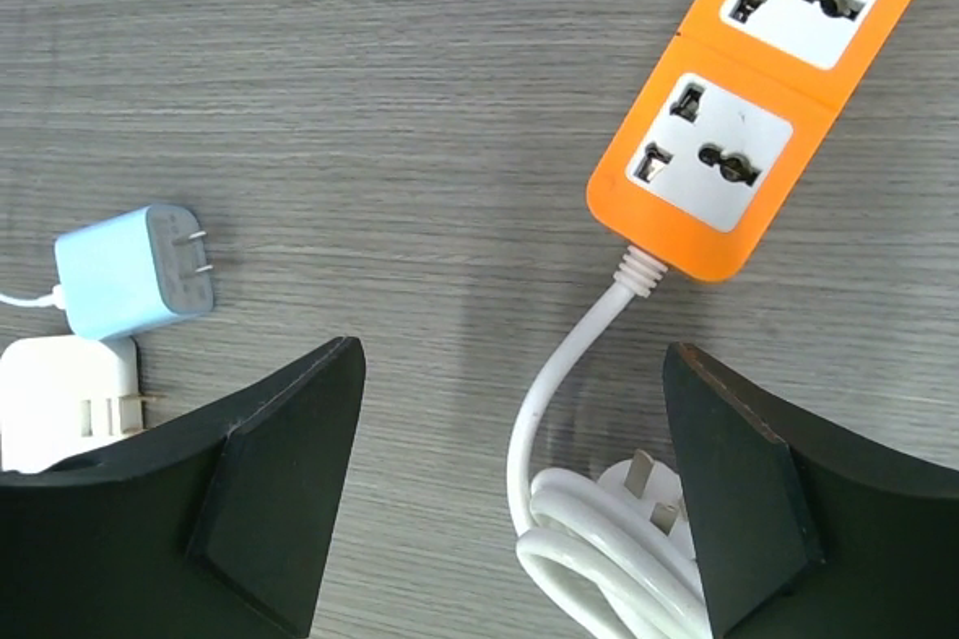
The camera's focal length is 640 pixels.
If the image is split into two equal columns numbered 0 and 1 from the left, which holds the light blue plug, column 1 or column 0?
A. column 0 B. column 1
A
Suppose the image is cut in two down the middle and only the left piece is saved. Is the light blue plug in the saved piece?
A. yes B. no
A
